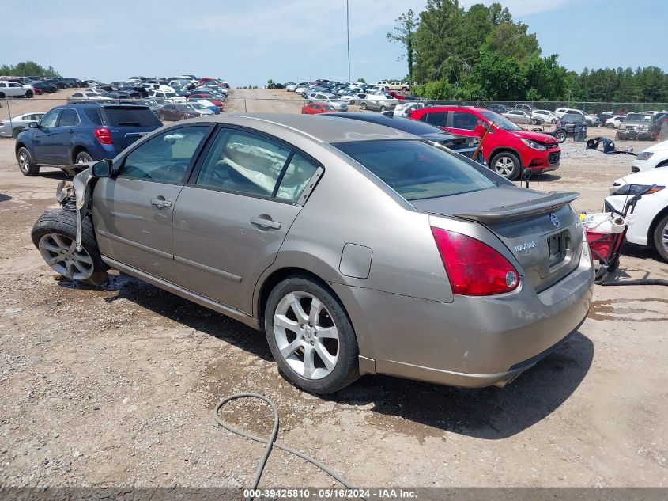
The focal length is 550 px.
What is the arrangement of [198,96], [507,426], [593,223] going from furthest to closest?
[198,96] > [593,223] > [507,426]

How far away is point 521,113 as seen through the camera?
115 ft

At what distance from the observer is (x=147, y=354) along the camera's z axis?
399cm

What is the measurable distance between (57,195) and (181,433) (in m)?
3.17

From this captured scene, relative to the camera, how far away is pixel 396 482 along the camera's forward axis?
8.74 feet

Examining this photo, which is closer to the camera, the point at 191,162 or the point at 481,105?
the point at 191,162

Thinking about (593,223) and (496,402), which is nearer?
(496,402)

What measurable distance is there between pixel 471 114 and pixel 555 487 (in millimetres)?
12592

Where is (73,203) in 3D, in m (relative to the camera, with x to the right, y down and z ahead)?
(-2.50, -0.45, 5.25)

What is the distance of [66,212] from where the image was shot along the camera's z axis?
519 cm

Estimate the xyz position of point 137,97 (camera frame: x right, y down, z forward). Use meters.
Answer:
(-15.23, -11.81, 42.44)

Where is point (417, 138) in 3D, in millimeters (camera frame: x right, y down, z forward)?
(654, -875, 4277)

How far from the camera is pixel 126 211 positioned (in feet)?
14.6

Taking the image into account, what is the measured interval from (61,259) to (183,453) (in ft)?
10.3

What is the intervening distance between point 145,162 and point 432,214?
2.69m

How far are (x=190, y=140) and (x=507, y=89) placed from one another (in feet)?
201

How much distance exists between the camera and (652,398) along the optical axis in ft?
11.2

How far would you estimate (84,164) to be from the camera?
4957 millimetres

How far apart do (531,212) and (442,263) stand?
26.4 inches

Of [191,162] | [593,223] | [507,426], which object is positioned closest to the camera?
[507,426]

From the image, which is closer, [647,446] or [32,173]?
[647,446]

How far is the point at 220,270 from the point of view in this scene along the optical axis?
147 inches

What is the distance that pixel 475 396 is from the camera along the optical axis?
3471 mm
